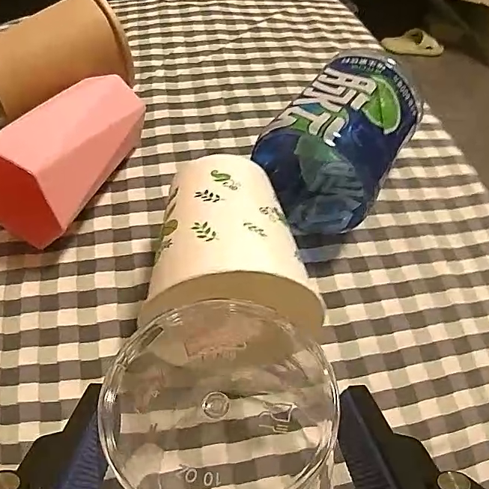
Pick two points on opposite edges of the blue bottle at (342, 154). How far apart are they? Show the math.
Actual size ≈ 6.1 cm
Endpoints: (289, 104), (379, 189)
Size in pixels = √((379 − 289)² + (189 − 104)²) = 124 px
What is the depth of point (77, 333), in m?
0.213
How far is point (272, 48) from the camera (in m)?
0.364
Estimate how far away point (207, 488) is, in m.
0.087
